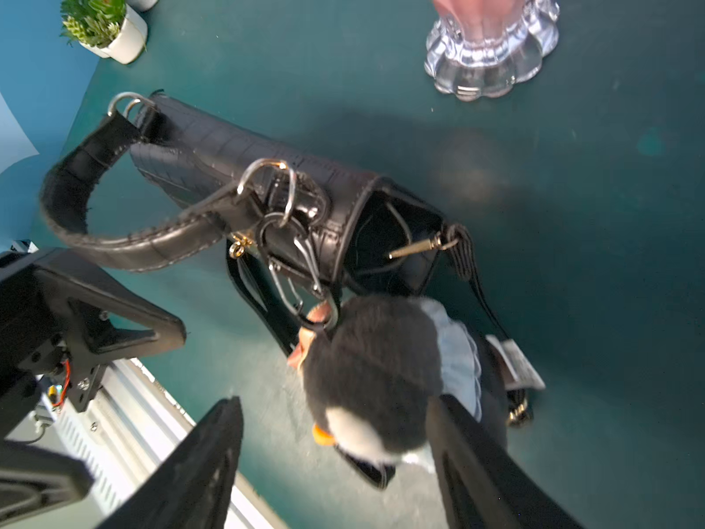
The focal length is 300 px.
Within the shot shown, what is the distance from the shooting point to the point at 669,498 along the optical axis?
17.2cm

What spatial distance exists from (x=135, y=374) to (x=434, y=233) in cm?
36.5

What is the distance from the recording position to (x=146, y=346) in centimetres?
16.6

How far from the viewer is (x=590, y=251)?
0.658 ft

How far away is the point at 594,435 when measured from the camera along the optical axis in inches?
7.30

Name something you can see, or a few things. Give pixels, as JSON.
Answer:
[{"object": "silver clip", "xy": [294, 283]}, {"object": "plush penguin", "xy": [377, 366]}]

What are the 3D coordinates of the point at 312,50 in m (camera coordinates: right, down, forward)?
(-0.045, -0.217, 0.314)

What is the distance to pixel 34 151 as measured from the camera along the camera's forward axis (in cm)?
47.5

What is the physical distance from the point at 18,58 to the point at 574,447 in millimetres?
814

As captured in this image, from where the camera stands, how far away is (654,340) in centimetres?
18.4

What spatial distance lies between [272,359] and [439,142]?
225 mm

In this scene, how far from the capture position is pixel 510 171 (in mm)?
225

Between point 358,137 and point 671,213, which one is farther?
point 358,137

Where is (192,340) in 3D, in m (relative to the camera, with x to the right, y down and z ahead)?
(-0.173, 0.076, 0.305)

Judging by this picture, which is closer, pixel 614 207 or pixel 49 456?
pixel 49 456

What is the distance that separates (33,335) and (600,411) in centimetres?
31.9

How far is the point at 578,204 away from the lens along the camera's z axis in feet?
0.68
